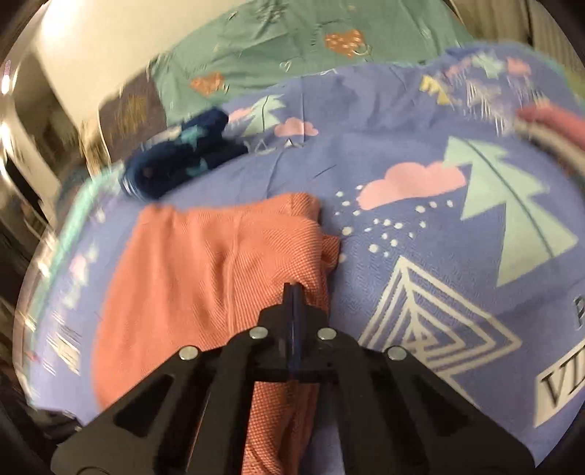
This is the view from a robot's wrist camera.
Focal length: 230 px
<question>From where the camera sits, does the spot at pixel x=201, y=234 lie nearer than the spot at pixel x=241, y=143?</question>
<answer>yes</answer>
<question>Where along the depth axis is the spot at pixel x=289, y=82, counting from the camera? (Unit: millimetres)</question>
<answer>The spot at pixel x=289, y=82 sits about 507 mm away.</answer>
<question>Compared with the spot at pixel x=242, y=137, is the spot at pixel x=262, y=360 farther from the camera?</question>
<answer>no</answer>
<question>In terms of depth, which comes first from the camera: the spot at pixel x=195, y=84 or the spot at pixel x=262, y=145?</question>
<answer>That would be the spot at pixel x=262, y=145.</answer>
<question>Estimate how far the spot at pixel x=289, y=82 lies from the spot at pixel x=241, y=143 in the physical scene. (Unit: millimetres)</question>
<answer>It comes to 267 mm.</answer>
